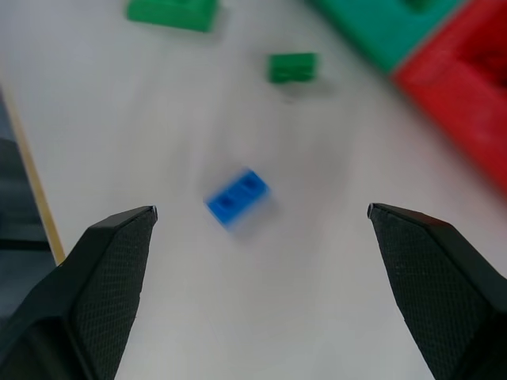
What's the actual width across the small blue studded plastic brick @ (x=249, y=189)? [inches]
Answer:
0.6 in
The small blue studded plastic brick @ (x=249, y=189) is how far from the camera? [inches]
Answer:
6.6 in
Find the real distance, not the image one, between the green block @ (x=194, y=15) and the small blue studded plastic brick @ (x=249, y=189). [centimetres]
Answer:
13.7 cm
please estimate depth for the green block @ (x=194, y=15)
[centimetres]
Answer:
21.7 cm
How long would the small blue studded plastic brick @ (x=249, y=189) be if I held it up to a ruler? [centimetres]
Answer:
3.1 cm
